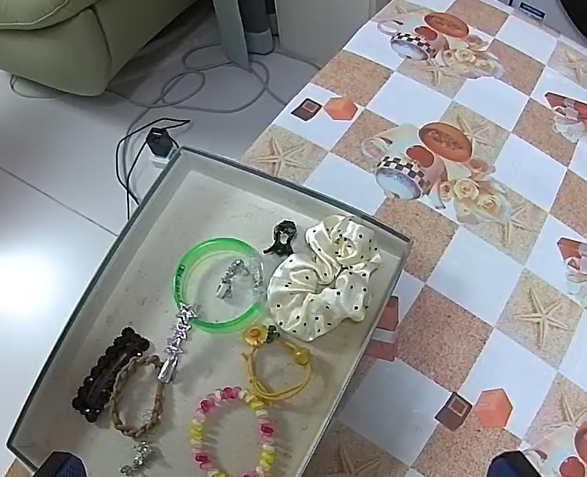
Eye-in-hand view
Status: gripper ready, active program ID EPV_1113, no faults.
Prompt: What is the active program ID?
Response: The active program ID is EPV_1113.

Prompt: Who is nearer to the camera, pixel column 335, row 179 or pixel column 341, row 263?
Response: pixel column 341, row 263

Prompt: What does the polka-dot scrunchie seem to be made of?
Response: It seems to be made of fabric.

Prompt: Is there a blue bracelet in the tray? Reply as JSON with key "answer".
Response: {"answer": "no"}

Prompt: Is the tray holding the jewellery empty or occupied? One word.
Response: Occupied

Prompt: Give me the range from the camera to the counter at column 565, row 336. [centimetres]
Response: 33.9

